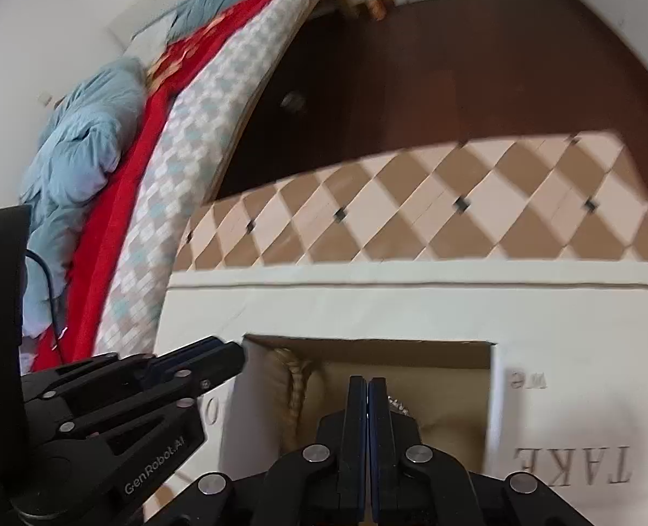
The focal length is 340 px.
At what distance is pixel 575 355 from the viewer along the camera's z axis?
7.19 inches

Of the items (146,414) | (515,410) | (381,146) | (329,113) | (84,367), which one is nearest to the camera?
(146,414)

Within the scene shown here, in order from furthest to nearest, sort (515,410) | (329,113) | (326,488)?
(329,113), (515,410), (326,488)

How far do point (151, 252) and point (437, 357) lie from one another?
472 millimetres

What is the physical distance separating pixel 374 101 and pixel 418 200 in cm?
97.3

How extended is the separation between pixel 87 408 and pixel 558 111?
1.163m

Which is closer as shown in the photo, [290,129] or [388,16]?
[290,129]

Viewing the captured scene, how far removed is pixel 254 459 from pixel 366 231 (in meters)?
0.223

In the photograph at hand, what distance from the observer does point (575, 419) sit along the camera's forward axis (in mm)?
163

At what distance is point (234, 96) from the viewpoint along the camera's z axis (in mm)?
673

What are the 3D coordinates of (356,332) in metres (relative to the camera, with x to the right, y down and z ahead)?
(0.027, 0.058, 0.274)

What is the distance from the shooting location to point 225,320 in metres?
0.353

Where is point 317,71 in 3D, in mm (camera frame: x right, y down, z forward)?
(-58, -908, 1403)

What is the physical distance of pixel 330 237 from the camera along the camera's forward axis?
12.98 inches

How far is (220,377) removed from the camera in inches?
6.37

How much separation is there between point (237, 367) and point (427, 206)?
0.214 m

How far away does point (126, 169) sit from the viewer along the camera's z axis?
0.584 m

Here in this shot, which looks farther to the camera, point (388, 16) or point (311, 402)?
point (388, 16)

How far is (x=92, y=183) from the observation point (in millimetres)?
605

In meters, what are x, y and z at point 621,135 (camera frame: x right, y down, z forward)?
(0.832, -0.413, 0.629)

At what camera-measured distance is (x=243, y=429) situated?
223mm

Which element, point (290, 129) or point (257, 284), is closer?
point (257, 284)

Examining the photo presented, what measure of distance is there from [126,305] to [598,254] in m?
0.595
